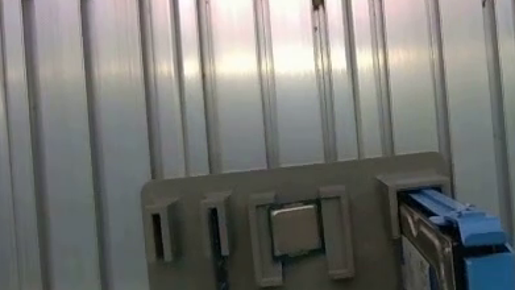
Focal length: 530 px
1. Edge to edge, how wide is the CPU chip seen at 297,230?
It measures about 1.2 in.
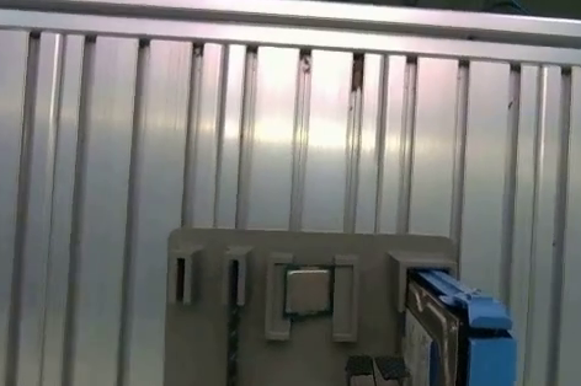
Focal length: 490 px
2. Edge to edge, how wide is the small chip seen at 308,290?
It measures about 1.2 in.
